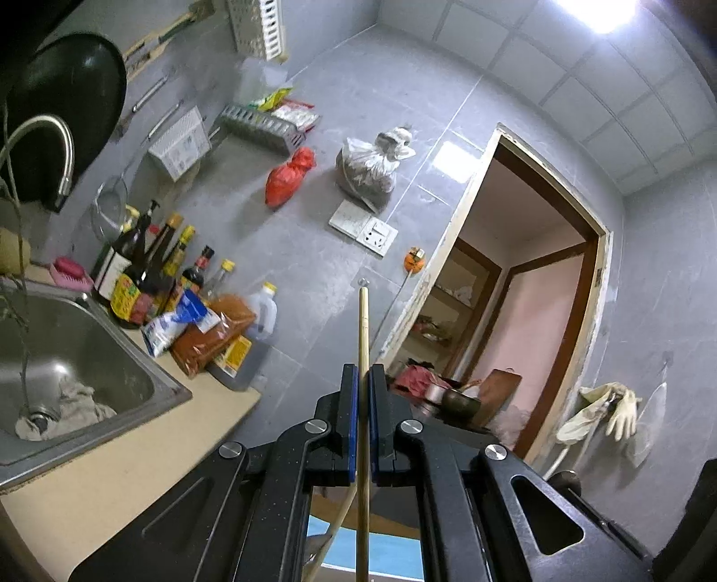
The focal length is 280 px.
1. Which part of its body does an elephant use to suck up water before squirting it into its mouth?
An elephant uses its trunk to suck up water.
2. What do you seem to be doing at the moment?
I seem to be holding a thin, light-coloured stick, perhaps a chopstick, upright between my gripper's jaws in a kitchen.
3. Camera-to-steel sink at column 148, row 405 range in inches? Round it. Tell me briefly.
11 in or so.
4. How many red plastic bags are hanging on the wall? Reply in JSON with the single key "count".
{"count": 1}
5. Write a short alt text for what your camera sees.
A tilted view of a grey-tiled kitchen with a metal sink, a cluster of bottles on the counter, an open doorway and a black gripper in the foreground.
